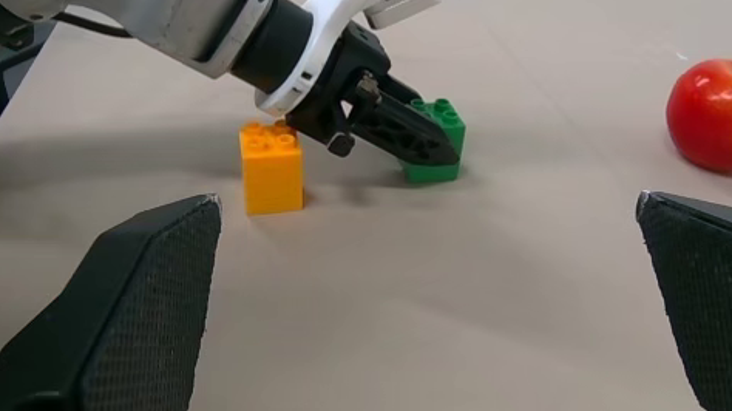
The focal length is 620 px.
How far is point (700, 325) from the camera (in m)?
0.084
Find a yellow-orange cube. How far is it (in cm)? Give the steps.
Pixel: (272, 167)
Endpoints: (269, 124), (277, 212)
Span in pixels = sqrt((277 - 269)^2 + (212 - 124)^2) = 88 px
Physical span: about 4.8 cm
Depth = focal length * physical span / span in pixels = 620 * 4.8 / 88 = 33.8 cm
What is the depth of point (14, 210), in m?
0.313
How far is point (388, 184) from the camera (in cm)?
35.9
